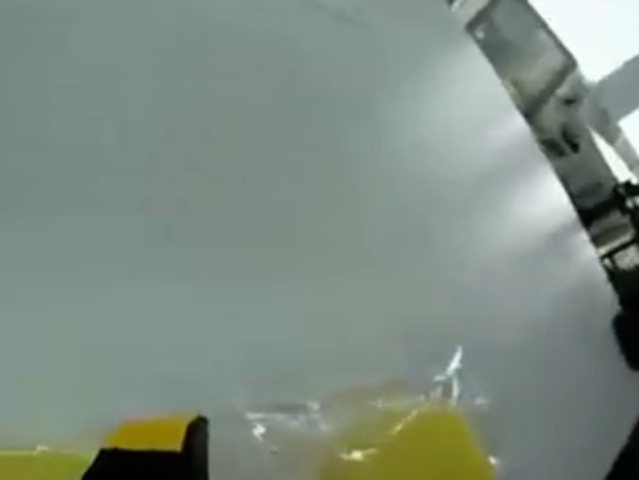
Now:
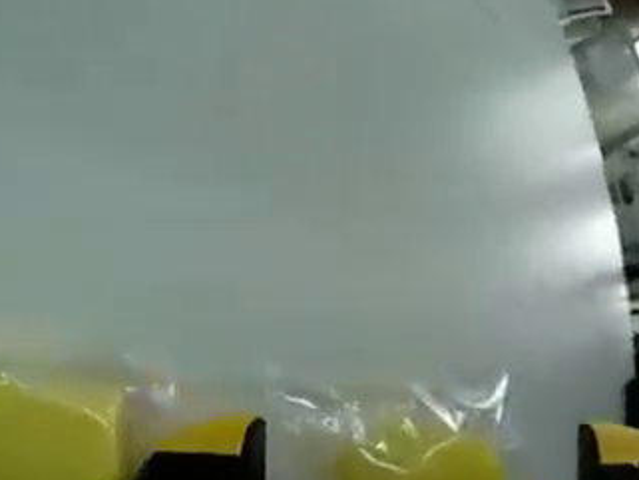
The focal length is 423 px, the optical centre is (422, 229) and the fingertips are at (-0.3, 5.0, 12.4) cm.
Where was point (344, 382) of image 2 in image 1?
[324, 392]
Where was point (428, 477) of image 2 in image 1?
[398, 449]
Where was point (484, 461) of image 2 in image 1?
[453, 421]
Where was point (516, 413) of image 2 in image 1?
[482, 378]
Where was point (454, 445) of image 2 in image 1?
[418, 416]
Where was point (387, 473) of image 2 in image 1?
[364, 450]
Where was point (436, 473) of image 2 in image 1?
[405, 444]
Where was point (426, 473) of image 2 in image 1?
[396, 446]
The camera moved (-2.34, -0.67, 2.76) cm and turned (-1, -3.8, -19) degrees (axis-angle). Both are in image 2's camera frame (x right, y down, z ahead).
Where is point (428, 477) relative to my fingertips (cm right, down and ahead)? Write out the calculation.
Same point in image 1: (398, 449)
Lens distortion: too large to triangulate
Depth ≈ 13.5 cm
Right of the camera ≈ 0.2 cm
Down from the camera ≈ 9.0 cm
Offset = (right, down, depth) - fingertips = (0.2, 9.0, 13.5) - (-0.3, 5.0, 12.4) = (0.5, 4.0, 1.1) cm
Between the fingers? no
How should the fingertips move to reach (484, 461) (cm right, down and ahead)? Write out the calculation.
Same point in image 1: (453, 421)
Lens distortion: too large to triangulate
Depth ≈ 15.6 cm
Right of the camera ≈ 2.6 cm
Down from the camera ≈ 9.6 cm
Offset = (right, down, depth) - fingertips = (2.6, 9.6, 15.6) - (-0.3, 5.0, 12.4) = (2.9, 4.6, 3.2) cm
Between the fingers? no
